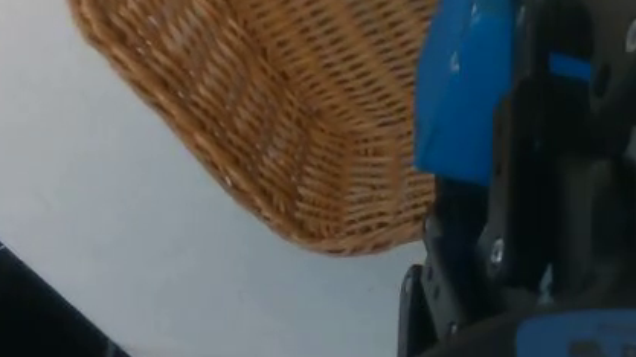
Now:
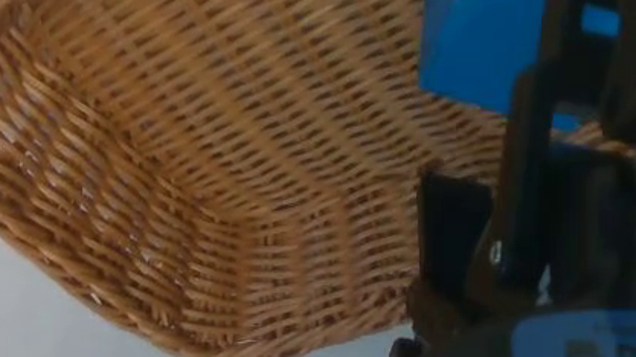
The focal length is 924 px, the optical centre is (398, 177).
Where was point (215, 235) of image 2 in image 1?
[325, 144]
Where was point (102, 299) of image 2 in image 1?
[235, 183]
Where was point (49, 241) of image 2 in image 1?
[202, 129]
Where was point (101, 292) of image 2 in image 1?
[236, 176]
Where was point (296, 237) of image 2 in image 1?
[393, 150]
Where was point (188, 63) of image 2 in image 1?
out of view
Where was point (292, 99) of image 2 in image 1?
[404, 29]
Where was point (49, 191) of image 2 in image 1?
[204, 89]
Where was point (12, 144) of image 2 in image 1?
[181, 47]
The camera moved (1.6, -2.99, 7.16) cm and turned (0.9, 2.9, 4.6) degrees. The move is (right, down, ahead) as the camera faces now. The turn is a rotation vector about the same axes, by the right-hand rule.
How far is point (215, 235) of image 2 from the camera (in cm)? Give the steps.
Same point in image 1: (325, 144)
Lens distortion: small
Corrected for the turn = (325, 144) rotated by (-0.9, -2.9, -4.6) degrees = (276, 166)
Shift in y = 166 - 235 = -69 px
Pixels from centre = 166 - 177 = -11 px
Depth = (focal length * move down - pixels from centre * move ahead) / shift = (924 * (-2.99) - (-11) * 7.16) / (-69) = (-2762.76 - (-78.76)) / (-69) = -2684 / (-69) = 38.9 cm
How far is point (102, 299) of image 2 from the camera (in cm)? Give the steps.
Same point in image 1: (235, 183)
Lens distortion: small
Corrected for the turn = (235, 183) rotated by (-0.9, -2.9, -4.6) degrees = (188, 213)
Shift in x = 188 - 102 = 86 px
Pixels from centre = 188 - 398 = -210 px
Depth = (focal length * move right - pixels from centre * move ahead) / shift = (924 * 1.6 - (-210) * 7.16) / 86 = (1478.4 - (-1503.6)) / 86 = 2982 / 86 = 34.7 cm
